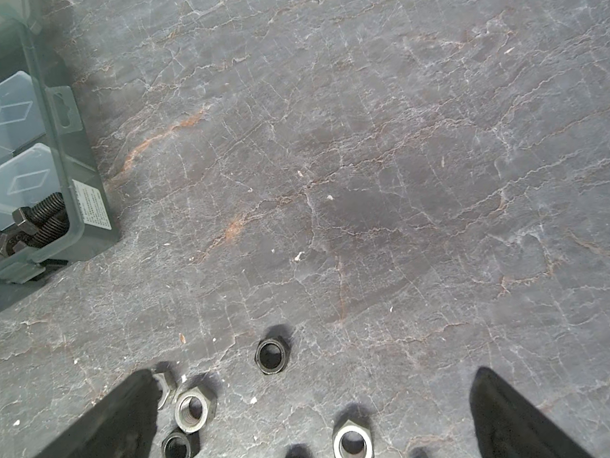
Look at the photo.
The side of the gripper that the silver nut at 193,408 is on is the left.
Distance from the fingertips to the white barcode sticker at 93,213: 22.1 cm.
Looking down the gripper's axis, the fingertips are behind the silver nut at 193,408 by 8.0 cm.
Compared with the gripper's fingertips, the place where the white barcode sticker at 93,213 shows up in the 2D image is higher.
